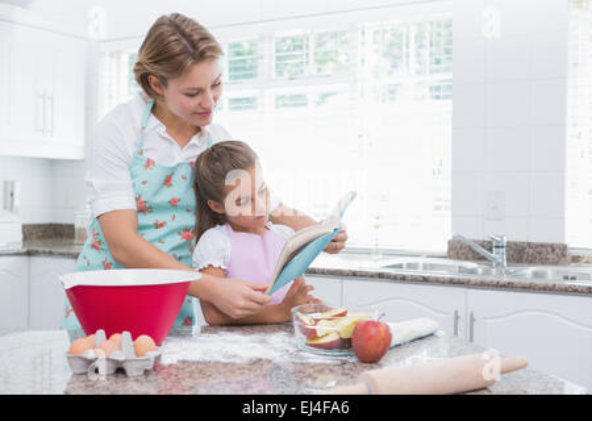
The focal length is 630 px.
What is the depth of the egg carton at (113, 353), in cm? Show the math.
Edges: (68, 349), (160, 356)
Real span ~ 14.2 cm
Apparent span = sqrt((160 - 68)**2 + (356 - 349)**2) = 92 px
Depth = focal length * real span / apparent span = 630 * 14.2 / 92 = 97.2 cm
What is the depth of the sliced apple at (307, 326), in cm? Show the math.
Edges: (301, 315), (311, 338)
Real span ~ 4.6 cm
Apparent span = sqrt((311 - 301)**2 + (338 - 315)**2) = 25 px
Depth = focal length * real span / apparent span = 630 * 4.6 / 25 = 115.9 cm
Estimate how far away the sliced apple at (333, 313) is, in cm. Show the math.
Edges: (320, 314), (347, 311)
Real span ~ 5.1 cm
Apparent span = sqrt((347 - 320)**2 + (314 - 311)**2) = 27 px
Depth = focal length * real span / apparent span = 630 * 5.1 / 27 = 119.0 cm
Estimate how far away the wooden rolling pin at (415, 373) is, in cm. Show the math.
Edges: (325, 393), (527, 365)
Real span ~ 28.4 cm
Apparent span = sqrt((527 - 325)**2 + (393 - 365)**2) = 204 px
Depth = focal length * real span / apparent span = 630 * 28.4 / 204 = 87.7 cm
